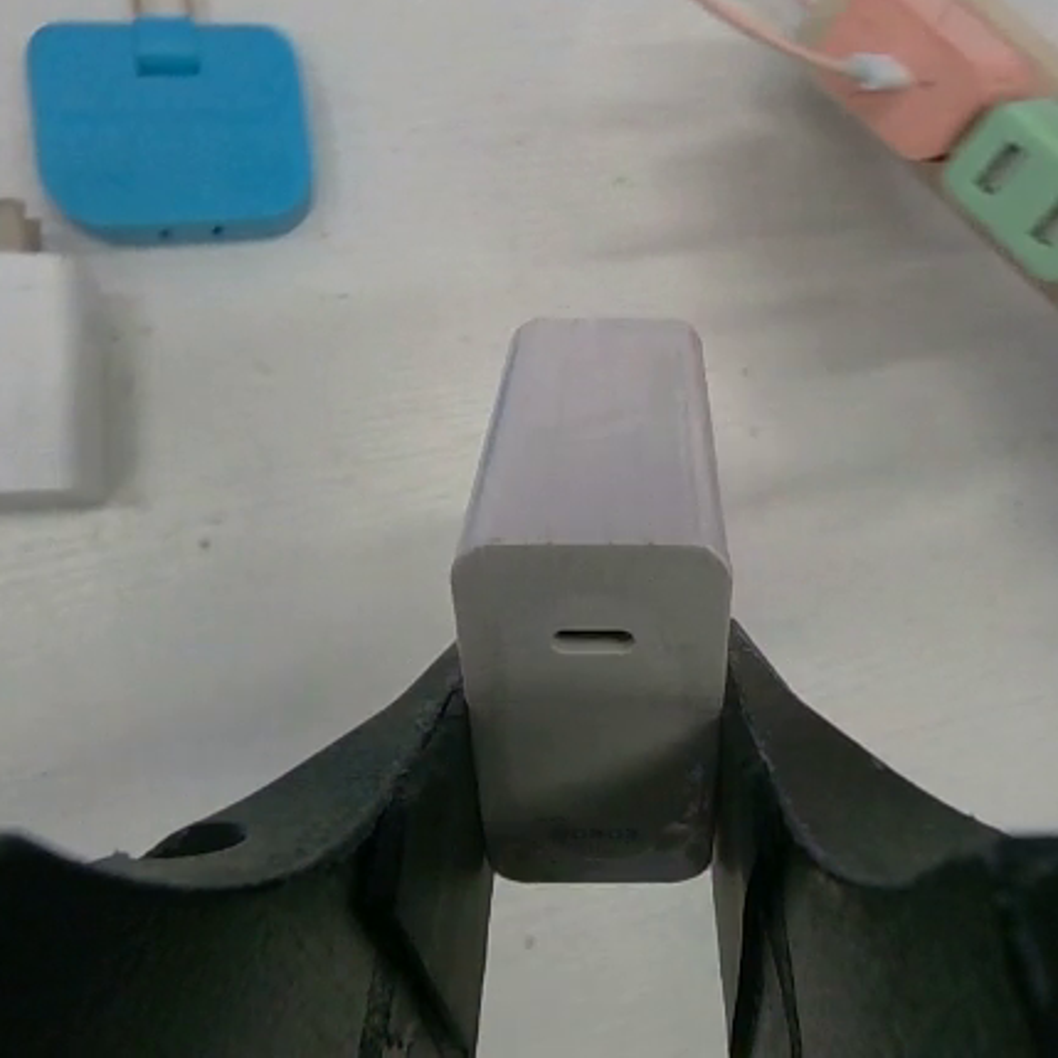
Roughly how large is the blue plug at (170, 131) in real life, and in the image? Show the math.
Physical span ≈ 5.8 cm
Edges: (164, 16), (176, 240)
Apparent span = sqrt((176 - 164)^2 + (240 - 16)^2) = 224 px
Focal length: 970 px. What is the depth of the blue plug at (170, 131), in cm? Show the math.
Depth = focal length * physical span / apparent span = 970 * 5.8 / 224 = 25.1 cm
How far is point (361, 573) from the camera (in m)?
0.26
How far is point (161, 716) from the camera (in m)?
0.24
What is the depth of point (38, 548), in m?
0.24
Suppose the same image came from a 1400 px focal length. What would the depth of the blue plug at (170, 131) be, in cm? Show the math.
Depth = focal length * physical span / apparent span = 1400 * 5.8 / 224 = 36.2 cm
